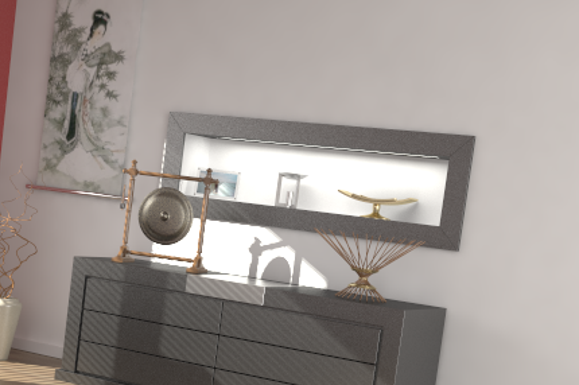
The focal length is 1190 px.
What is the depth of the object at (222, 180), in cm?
608.3
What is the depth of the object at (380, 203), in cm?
564.4
